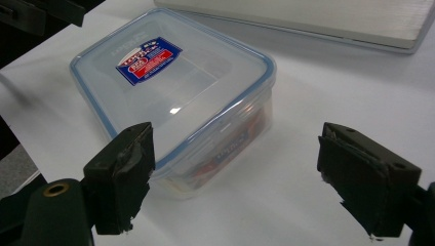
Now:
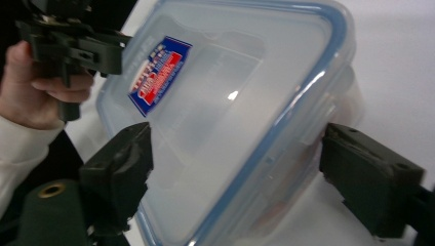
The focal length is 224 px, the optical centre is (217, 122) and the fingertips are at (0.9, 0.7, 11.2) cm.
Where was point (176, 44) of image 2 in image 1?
[169, 45]
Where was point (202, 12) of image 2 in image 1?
[192, 31]
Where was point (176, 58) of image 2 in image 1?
[168, 54]
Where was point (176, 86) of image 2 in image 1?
[164, 73]
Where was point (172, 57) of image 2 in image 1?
[164, 53]
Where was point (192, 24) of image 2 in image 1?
[182, 35]
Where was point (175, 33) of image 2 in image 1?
[167, 37]
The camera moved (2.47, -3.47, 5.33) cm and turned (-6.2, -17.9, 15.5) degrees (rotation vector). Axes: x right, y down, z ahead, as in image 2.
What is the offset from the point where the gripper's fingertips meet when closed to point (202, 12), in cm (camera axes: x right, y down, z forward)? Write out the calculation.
In image 1: (192, 31)
Lens distortion: small
Without the rotation = (192, 31) rotated by (6.2, 17.9, -15.5) degrees = (234, 3)
Parallax in x = 234 - 202 = 32 px
Pixels from centre = 234 - 217 = 17 px
Depth = (focal length · move right - pixels from centre · move ahead) / parallax = (224 · 2.47 - 17 · 5.33) / 32 = (553.28 - 90.61) / 32 = 462.67 / 32 = 14.5 cm
Right of the camera = (x - centre x) · depth / focal length = (202 - 217) · 14.5 / 224 = -1.0 cm
Down from the camera = (y - centre y) · depth / focal length = (12 - 122) · 14.5 / 224 = -7.1 cm
From the fingertips = (right, down, depth) - fingertips = (-1.0, -7.1, 14.5) - (0.9, 0.7, 11.2) = (-1.9, -7.8, 3.3) cm
Between the fingers? no
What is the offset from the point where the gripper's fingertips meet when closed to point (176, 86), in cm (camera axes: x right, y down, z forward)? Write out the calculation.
In image 1: (164, 73)
Lens distortion: small
Without the rotation = (164, 73) rotated by (6.2, 17.9, -15.5) degrees = (219, 56)
Parallax in x = 219 - 176 = 43 px
Pixels from centre = 219 - 217 = 2 px
Depth = (focal length · move right - pixels from centre · move ahead) / parallax = (224 · 2.47 - 2 · 5.33) / 43 = (553.28 - 10.66) / 43 = 542.62 / 43 = 12.6 cm
Right of the camera = (x - centre x) · depth / focal length = (176 - 217) · 12.6 / 224 = -2.3 cm
Down from the camera = (y - centre y) · depth / focal length = (86 - 122) · 12.6 / 224 = -2.0 cm
From the fingertips = (right, down, depth) - fingertips = (-2.3, -2.0, 12.6) - (0.9, 0.7, 11.2) = (-3.2, -2.7, 1.4) cm
Between the fingers? no
